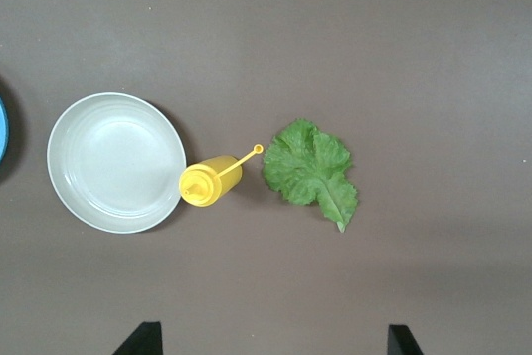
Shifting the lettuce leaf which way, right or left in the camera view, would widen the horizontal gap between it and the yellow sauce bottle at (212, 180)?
right
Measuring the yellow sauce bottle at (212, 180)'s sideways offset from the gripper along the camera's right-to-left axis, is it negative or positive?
positive
